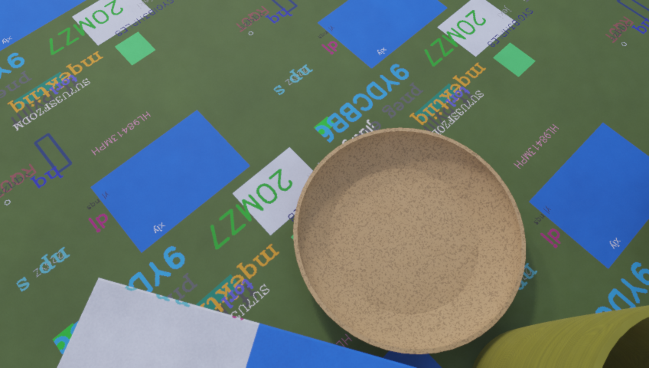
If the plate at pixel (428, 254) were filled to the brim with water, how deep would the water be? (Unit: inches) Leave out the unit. 0.6
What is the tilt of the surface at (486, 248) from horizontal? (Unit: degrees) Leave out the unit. 23
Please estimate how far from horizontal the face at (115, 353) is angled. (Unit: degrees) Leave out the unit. 0
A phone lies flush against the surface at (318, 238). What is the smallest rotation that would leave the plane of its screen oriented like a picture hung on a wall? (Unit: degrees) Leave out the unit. 64
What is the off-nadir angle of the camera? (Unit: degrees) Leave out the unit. 22
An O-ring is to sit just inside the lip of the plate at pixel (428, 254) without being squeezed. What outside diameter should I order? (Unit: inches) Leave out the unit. 5.1
